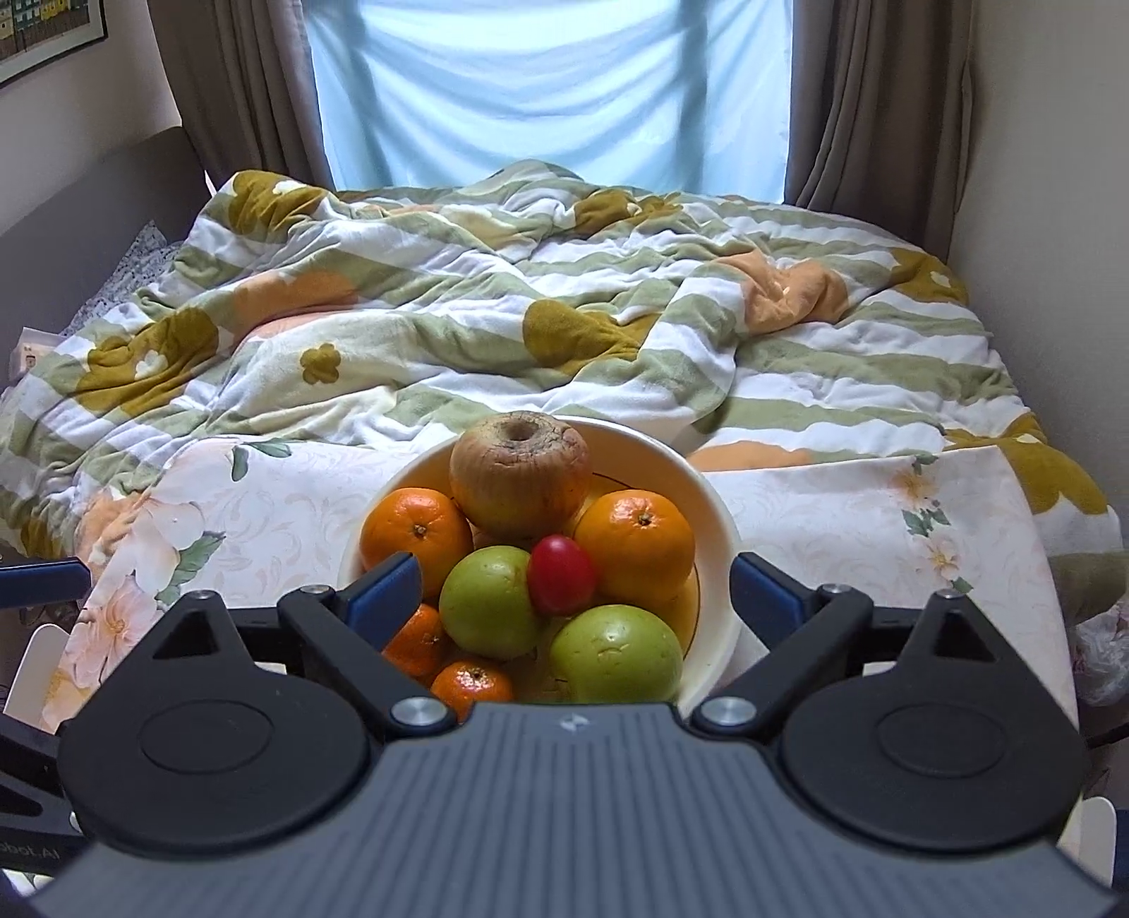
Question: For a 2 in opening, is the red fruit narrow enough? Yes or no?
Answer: Yes

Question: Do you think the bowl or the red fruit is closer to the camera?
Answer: red fruit

